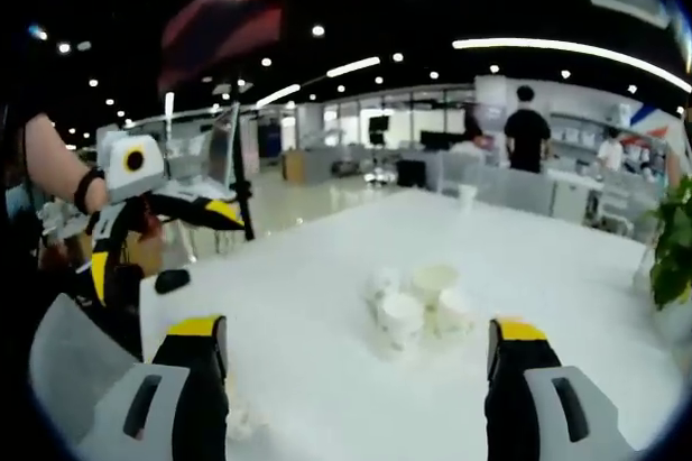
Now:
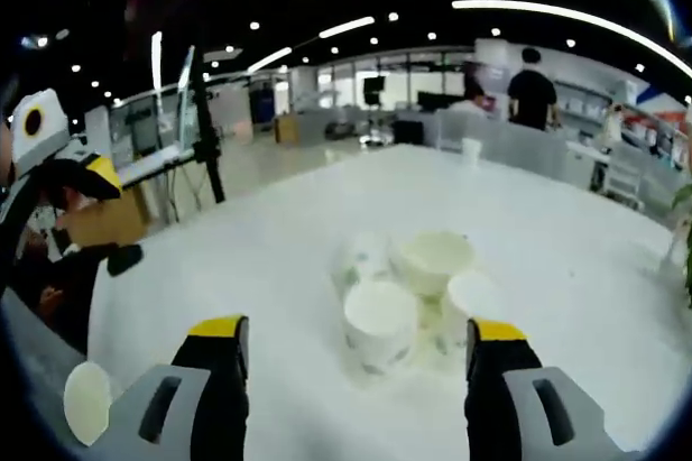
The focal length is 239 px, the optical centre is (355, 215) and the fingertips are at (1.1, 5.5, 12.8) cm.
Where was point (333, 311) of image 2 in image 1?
[365, 323]
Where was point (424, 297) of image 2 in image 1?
[427, 307]
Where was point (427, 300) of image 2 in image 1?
[429, 307]
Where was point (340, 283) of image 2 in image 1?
[371, 299]
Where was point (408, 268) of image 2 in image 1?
[417, 288]
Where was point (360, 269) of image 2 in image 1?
[386, 290]
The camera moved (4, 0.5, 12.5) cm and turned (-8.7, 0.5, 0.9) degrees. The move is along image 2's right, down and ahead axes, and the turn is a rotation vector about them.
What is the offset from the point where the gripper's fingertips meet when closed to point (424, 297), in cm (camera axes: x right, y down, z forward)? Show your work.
Match in image 1: (427, 307)
Lens distortion: too large to triangulate
Depth ≈ 19.8 cm
Right of the camera ≈ 6.1 cm
Down from the camera ≈ 7.3 cm
From the fingertips = (right, down, depth) - fingertips = (6.1, 7.3, 19.8) - (1.1, 5.5, 12.8) = (5.0, 1.8, 7.0) cm
Between the fingers? no
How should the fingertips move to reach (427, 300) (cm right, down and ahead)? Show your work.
Match in image 1: (429, 307)
Lens distortion: too large to triangulate
Depth ≈ 19.6 cm
Right of the camera ≈ 6.4 cm
Down from the camera ≈ 7.5 cm
From the fingertips = (right, down, depth) - fingertips = (6.4, 7.5, 19.6) - (1.1, 5.5, 12.8) = (5.3, 2.0, 6.8) cm
Between the fingers? no
